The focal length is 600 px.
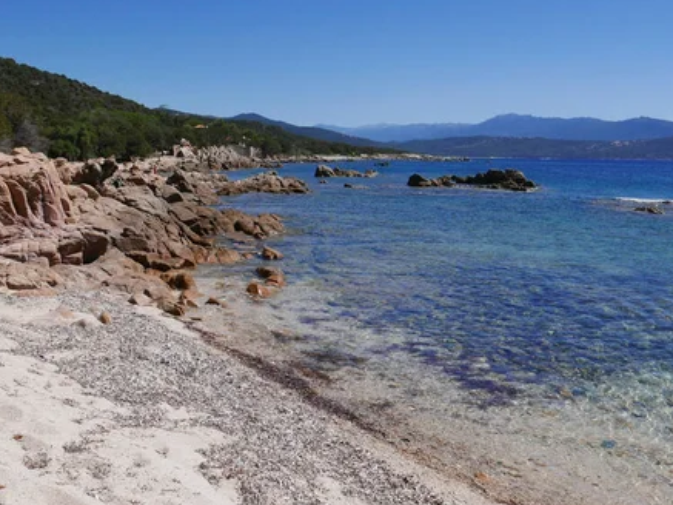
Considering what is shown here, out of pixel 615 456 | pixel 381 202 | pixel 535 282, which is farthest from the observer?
pixel 381 202

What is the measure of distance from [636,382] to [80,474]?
11.2 m

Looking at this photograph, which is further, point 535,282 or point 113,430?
point 535,282

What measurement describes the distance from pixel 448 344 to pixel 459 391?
2.88 meters

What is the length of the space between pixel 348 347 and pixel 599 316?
810cm

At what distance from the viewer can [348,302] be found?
1856 cm

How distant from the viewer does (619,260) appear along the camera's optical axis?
2724 cm

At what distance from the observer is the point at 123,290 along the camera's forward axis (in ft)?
55.9

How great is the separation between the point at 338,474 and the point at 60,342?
6.14 metres

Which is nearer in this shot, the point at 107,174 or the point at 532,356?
the point at 532,356

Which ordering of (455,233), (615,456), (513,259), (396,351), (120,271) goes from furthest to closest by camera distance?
1. (455,233)
2. (513,259)
3. (120,271)
4. (396,351)
5. (615,456)

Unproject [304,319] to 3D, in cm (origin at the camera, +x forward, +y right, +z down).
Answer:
(1662, -90, 185)

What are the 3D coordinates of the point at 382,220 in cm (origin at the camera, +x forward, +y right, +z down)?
(4102, 312, -216)

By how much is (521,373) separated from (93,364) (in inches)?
344

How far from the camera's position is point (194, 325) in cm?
1517

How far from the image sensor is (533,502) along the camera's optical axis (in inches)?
330

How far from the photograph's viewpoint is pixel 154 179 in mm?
40330

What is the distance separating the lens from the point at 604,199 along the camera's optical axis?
2521 inches

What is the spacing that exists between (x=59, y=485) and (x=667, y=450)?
921cm

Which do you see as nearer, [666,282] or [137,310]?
[137,310]

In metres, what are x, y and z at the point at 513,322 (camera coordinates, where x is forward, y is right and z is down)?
(16.94, 4.88, 1.93)

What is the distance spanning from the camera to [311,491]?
23.4 ft

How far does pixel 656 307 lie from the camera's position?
1923 cm
